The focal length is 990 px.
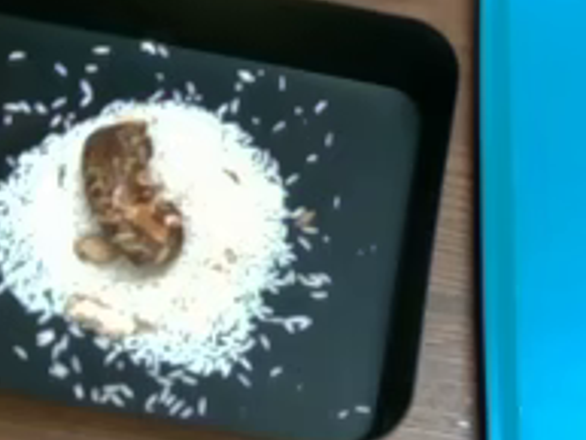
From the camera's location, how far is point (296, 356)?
0.39 m

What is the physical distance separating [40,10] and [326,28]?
4.95 inches

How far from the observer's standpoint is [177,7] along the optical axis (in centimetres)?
43.1

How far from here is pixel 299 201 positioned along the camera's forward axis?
1.379 feet

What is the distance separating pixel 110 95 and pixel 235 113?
5.4cm

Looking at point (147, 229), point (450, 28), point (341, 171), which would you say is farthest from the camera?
point (450, 28)

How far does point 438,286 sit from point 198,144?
118mm

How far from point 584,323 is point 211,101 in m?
0.19

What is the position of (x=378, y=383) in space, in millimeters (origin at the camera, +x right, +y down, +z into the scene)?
(34, 65, 388)

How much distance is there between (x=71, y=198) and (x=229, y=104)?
7.9 centimetres

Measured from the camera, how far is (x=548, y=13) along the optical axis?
46.6 cm

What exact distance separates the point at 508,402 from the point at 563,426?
2.5 cm

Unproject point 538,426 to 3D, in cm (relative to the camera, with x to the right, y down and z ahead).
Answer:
(9.8, 8.2, 38.2)

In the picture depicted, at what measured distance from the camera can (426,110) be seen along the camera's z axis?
434 millimetres

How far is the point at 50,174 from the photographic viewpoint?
1.383ft

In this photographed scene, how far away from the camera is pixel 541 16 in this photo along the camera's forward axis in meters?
0.47

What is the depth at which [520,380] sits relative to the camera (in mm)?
389

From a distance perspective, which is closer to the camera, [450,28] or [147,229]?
[147,229]

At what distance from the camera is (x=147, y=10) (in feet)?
1.43

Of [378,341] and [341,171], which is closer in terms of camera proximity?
[378,341]

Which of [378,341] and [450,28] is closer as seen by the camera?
[378,341]

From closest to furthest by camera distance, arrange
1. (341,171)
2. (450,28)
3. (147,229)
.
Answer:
(147,229)
(341,171)
(450,28)

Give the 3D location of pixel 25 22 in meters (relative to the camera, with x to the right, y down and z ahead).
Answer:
(-0.116, -0.086, 0.454)
